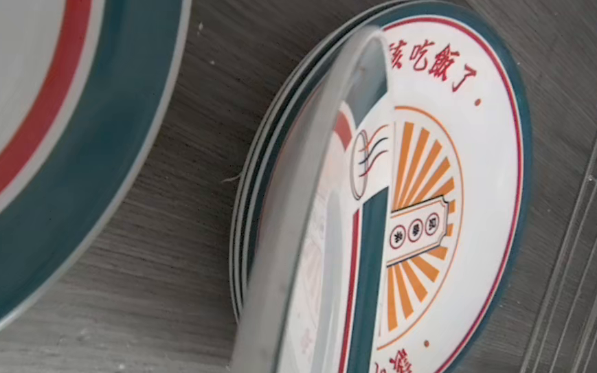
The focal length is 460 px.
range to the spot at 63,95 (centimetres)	11.0
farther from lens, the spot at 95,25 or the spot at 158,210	spot at 158,210
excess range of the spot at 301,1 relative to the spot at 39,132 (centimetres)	8.8
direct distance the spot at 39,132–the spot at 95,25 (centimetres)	2.9
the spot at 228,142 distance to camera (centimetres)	18.6
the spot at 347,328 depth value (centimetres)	19.0
